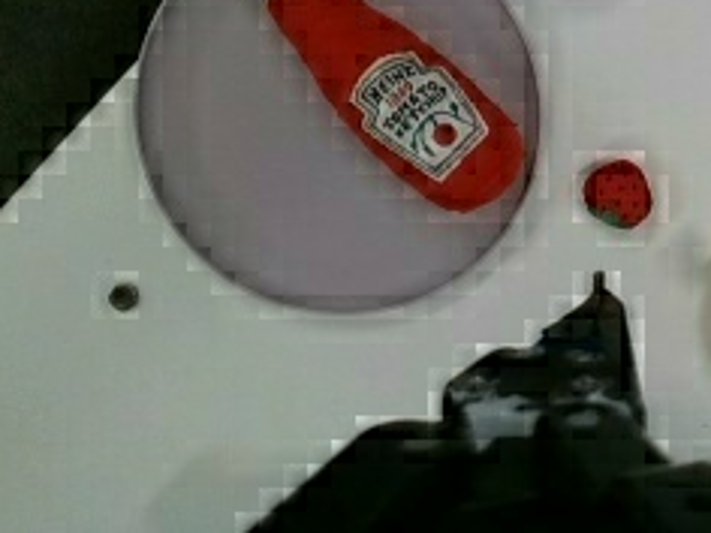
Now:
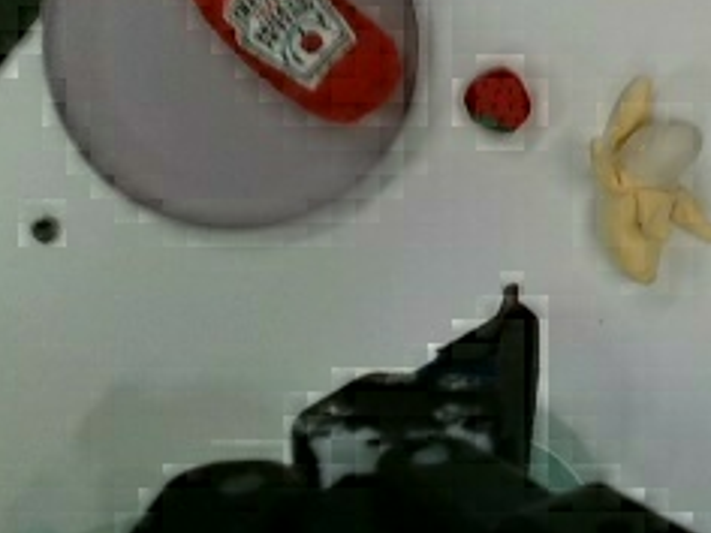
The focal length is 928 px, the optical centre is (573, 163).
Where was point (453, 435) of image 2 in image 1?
on the gripper
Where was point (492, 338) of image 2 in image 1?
on the gripper
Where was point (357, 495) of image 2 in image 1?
on the gripper
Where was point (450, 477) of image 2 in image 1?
on the gripper
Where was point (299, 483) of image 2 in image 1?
on the gripper
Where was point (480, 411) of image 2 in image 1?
on the gripper
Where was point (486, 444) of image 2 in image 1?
on the gripper
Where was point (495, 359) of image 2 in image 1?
on the gripper
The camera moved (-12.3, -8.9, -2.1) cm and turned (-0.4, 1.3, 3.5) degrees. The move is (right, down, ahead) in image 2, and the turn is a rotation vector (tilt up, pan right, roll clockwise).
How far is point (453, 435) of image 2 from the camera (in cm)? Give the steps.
In image 1: it moves with the camera, so can't triangulate
Depth by eye ≈ 10.6 cm
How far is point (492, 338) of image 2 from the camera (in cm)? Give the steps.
In image 1: it moves with the camera, so can't triangulate
Depth by eye ≈ 13.8 cm
